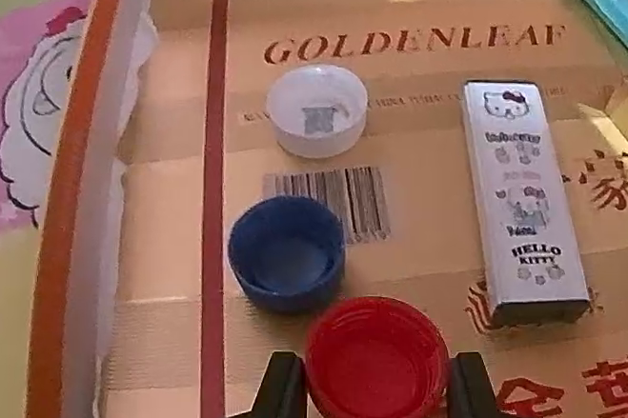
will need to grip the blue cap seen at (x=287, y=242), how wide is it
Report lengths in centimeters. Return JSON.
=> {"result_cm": 3}
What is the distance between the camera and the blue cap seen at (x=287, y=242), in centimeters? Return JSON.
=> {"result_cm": 16}
